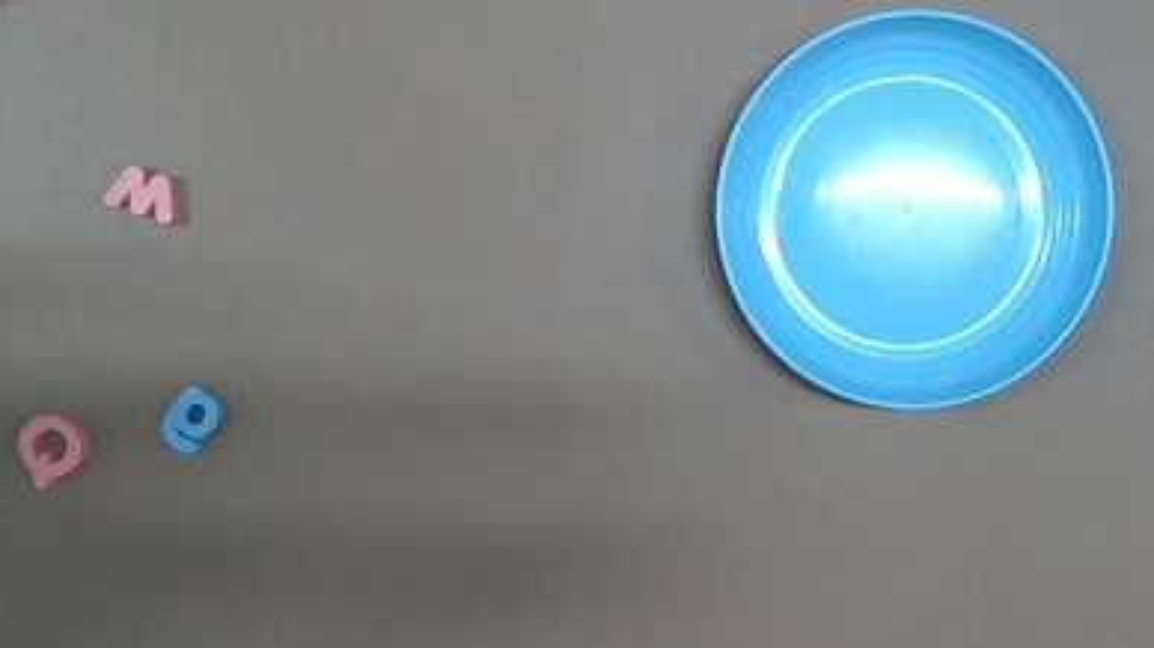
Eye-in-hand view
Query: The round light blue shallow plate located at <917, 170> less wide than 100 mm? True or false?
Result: False
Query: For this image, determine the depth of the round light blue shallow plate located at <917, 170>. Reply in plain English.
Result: The camera is 585 mm from the round light blue shallow plate located at <917, 170>.
